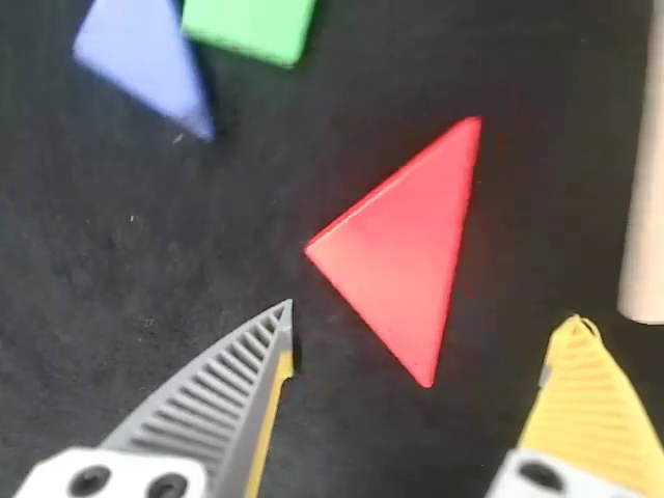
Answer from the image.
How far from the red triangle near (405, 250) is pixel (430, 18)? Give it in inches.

Somewhere around 2.8 inches.

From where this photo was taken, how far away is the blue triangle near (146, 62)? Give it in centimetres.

The blue triangle near (146, 62) sits about 13.8 centimetres away.

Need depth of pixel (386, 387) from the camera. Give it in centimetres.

The camera is 17.7 centimetres from pixel (386, 387).

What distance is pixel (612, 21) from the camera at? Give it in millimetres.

I'd say 140 millimetres.

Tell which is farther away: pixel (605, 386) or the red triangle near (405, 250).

The red triangle near (405, 250) is the farther one.

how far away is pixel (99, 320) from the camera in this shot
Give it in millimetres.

Looks like 172 millimetres.

